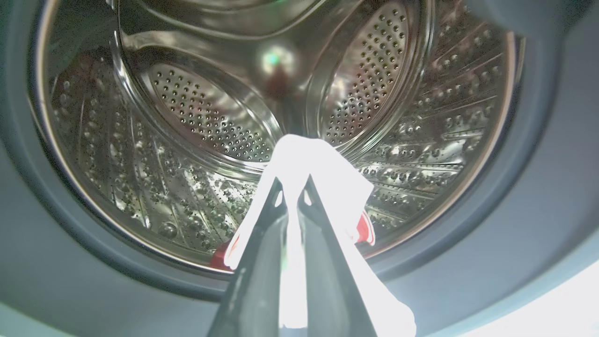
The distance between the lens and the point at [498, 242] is 18 cm.
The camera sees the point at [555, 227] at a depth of 14 cm.
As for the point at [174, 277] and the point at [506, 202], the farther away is the point at [174, 277].
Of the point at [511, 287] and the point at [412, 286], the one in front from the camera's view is the point at [511, 287].
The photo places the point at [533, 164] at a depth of 15 cm.
